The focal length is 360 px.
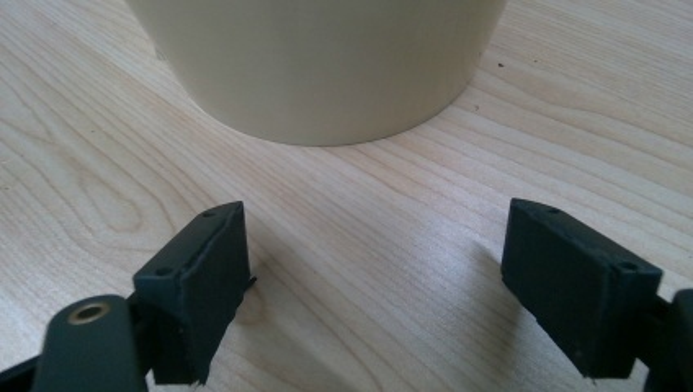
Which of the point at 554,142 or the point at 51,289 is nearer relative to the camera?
the point at 51,289

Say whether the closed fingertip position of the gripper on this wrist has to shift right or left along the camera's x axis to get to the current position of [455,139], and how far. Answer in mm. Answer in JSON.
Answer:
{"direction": "right", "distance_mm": 31}

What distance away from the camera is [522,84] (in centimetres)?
14.3

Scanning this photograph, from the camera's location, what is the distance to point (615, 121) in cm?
13.4

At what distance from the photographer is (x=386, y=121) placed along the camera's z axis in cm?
12.1

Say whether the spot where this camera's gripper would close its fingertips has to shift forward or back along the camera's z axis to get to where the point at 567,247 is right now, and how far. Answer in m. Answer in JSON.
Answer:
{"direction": "back", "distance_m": 0.045}

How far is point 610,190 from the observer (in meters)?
0.119

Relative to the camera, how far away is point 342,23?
0.083 meters

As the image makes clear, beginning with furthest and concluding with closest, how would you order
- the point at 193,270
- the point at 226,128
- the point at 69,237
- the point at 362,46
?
the point at 226,128, the point at 69,237, the point at 362,46, the point at 193,270

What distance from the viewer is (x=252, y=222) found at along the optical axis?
11.3 centimetres

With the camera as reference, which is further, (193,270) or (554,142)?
(554,142)

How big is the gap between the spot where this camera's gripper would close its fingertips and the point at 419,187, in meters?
0.020

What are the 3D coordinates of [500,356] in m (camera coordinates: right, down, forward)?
(0.041, 0.043, 0.094)

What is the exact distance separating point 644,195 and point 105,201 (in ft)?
0.589

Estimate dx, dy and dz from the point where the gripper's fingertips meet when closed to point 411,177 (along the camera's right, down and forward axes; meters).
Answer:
(0.013, -0.013, 0.009)

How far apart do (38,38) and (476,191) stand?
0.642 feet

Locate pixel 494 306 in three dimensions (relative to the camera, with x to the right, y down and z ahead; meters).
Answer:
(0.042, 0.031, 0.100)

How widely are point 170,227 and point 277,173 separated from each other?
0.123 feet

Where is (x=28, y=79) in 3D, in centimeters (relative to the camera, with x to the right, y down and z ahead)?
(-12.9, -4.7, 14.4)

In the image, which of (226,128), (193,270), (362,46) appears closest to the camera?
(193,270)

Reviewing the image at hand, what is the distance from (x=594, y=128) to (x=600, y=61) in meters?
0.040

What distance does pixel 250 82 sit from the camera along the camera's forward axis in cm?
10.3

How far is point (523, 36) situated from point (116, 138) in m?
0.173

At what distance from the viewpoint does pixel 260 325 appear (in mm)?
97

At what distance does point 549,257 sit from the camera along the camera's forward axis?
0.237ft

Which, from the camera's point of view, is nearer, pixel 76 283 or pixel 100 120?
pixel 76 283
